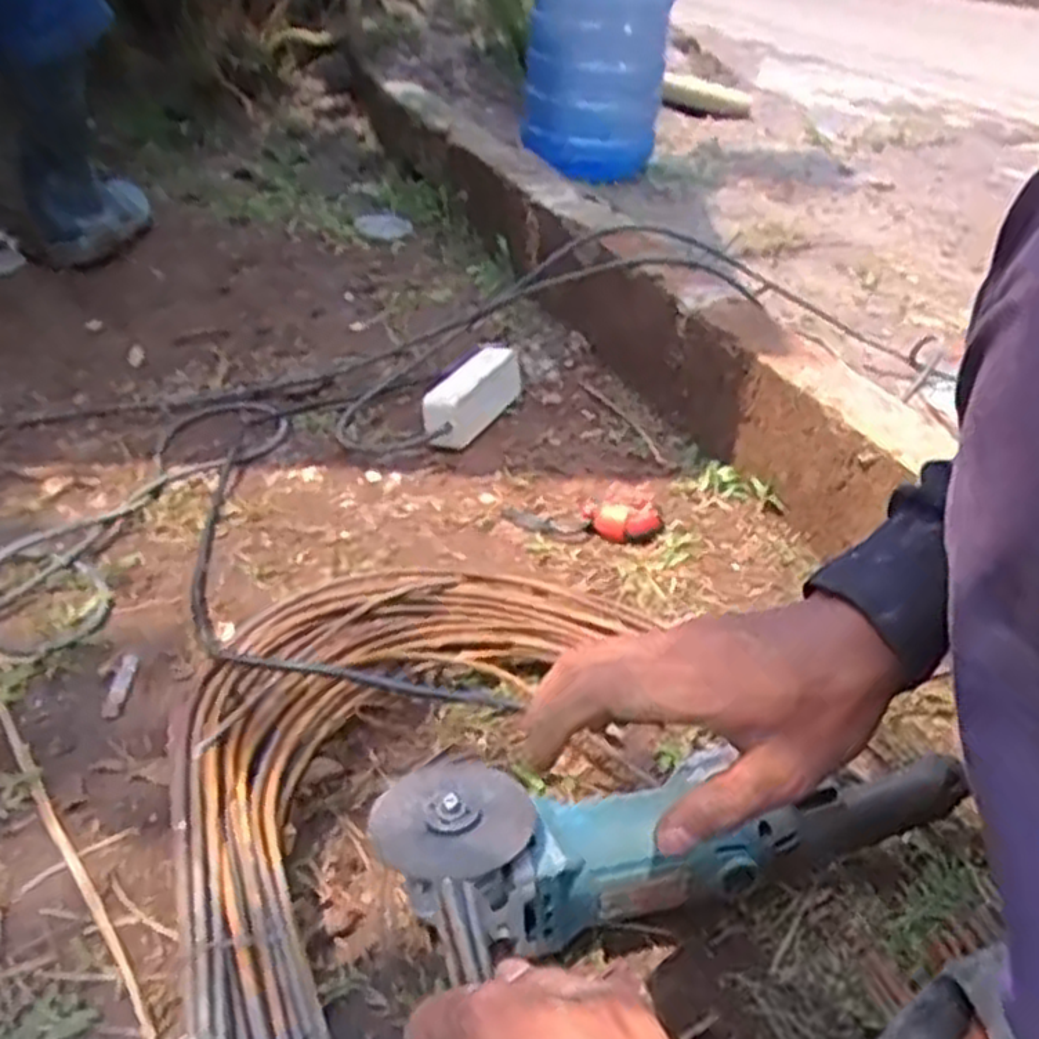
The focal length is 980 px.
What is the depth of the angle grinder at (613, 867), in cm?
54.5
